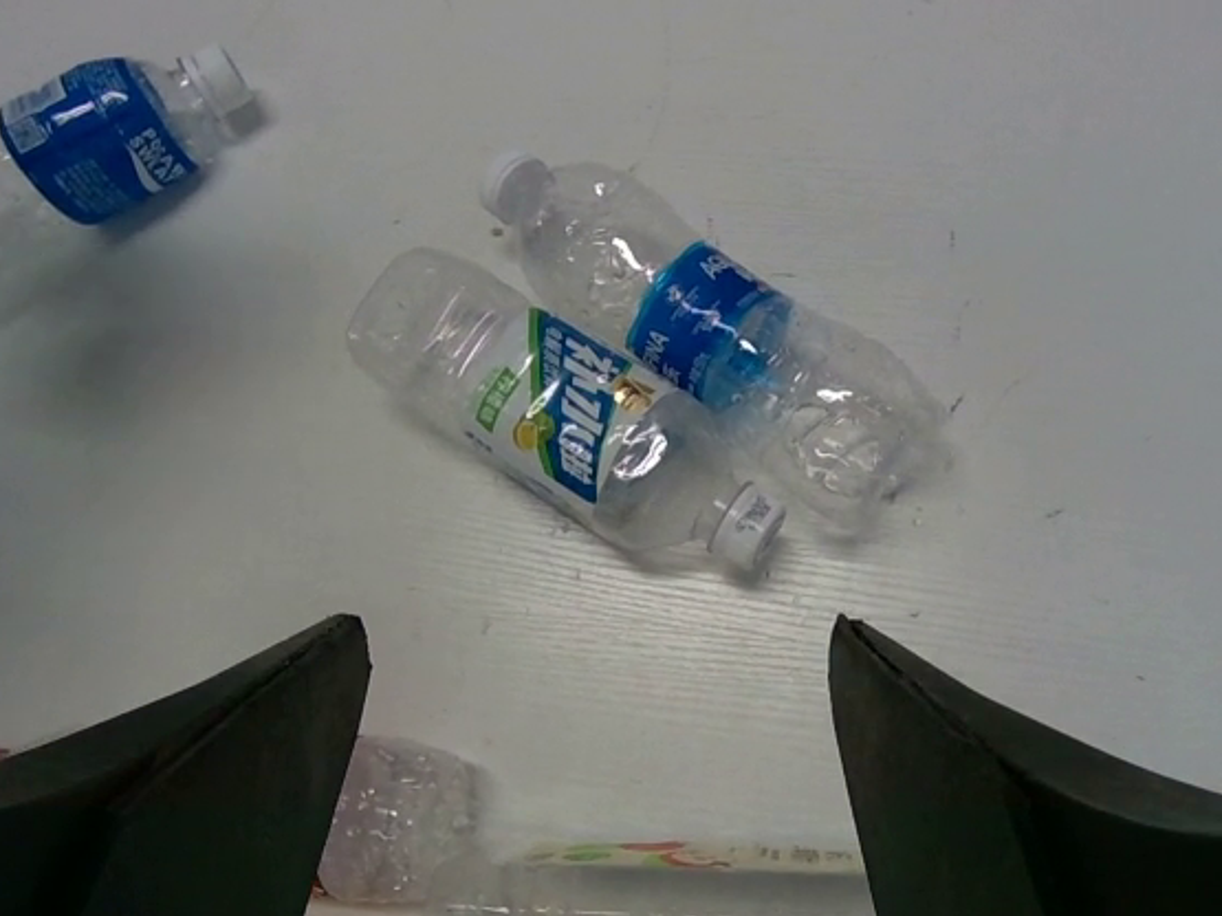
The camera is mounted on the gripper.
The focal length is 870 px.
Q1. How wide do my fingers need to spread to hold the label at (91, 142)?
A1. 7.4 centimetres

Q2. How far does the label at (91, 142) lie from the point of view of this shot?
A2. 41.9 centimetres

